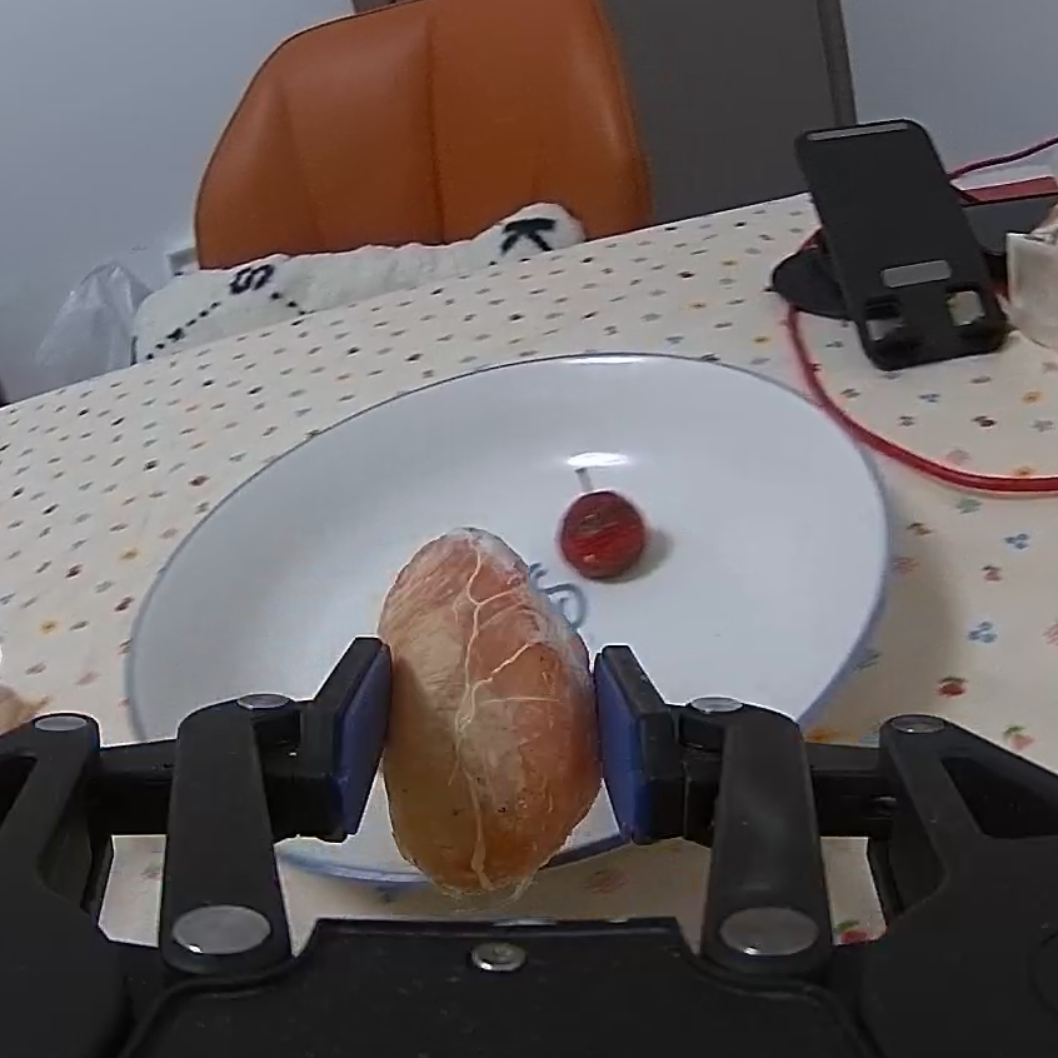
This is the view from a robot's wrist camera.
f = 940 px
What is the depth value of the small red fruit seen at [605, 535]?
26.3 cm.
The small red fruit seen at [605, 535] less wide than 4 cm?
Yes.
